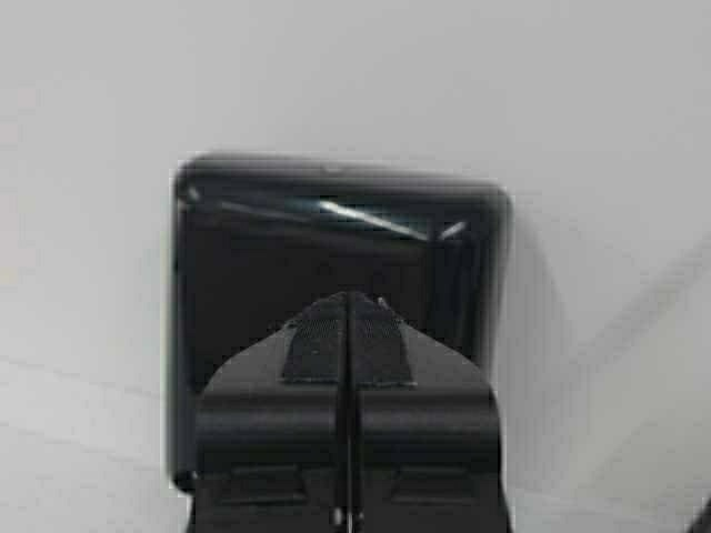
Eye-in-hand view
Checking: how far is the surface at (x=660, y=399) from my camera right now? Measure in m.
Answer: 0.729 m
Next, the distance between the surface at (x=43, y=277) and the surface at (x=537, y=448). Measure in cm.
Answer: 63.7 cm
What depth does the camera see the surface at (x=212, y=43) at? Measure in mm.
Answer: 788 mm
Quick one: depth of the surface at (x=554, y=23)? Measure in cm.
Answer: 67.8 cm
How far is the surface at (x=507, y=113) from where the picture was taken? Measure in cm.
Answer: 71.1 cm
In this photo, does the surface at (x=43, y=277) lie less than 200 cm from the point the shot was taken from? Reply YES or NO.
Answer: YES
